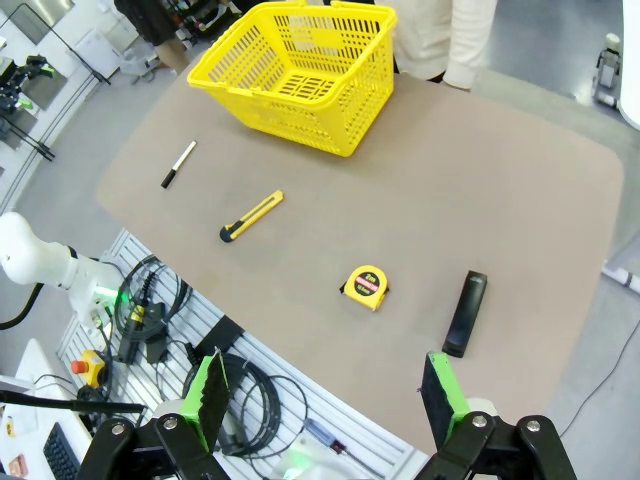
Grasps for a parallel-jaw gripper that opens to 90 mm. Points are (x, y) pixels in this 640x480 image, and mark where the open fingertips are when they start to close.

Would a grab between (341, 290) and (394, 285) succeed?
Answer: Yes

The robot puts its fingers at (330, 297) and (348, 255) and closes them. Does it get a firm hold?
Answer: No

